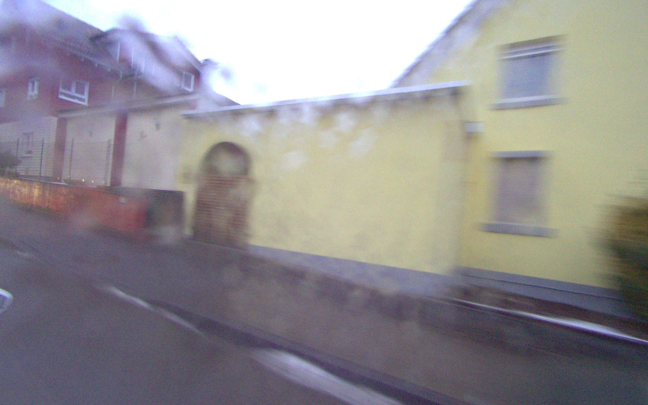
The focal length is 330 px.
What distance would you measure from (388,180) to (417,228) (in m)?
1.07

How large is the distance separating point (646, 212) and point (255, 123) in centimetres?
764

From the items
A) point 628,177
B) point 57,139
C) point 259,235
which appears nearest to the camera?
point 628,177

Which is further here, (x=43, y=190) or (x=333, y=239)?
(x=43, y=190)

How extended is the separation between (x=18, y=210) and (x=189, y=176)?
6.46 m

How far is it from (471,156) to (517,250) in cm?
222

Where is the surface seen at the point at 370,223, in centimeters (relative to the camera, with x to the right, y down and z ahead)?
(93, 23, 682)

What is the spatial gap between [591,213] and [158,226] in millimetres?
10523

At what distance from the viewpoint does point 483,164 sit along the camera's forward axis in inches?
296

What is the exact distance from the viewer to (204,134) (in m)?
9.17

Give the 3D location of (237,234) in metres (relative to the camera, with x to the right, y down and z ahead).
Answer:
(-2.23, 0.56, 8.42)

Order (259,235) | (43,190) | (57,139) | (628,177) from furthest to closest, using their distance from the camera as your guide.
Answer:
(57,139), (43,190), (259,235), (628,177)

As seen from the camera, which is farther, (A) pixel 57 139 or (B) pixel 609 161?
(A) pixel 57 139

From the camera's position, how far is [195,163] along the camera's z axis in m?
9.33

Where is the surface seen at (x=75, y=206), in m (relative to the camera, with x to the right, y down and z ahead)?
(-7.41, -0.16, 9.85)

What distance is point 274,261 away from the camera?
7.83m

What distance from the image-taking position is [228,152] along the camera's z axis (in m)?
11.0

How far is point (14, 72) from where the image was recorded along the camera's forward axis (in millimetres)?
17950

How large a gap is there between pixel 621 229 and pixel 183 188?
9739 millimetres

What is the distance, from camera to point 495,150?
24.3 feet

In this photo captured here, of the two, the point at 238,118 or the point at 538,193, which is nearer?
the point at 538,193

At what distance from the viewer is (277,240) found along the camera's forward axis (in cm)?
788

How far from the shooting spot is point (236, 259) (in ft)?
25.5
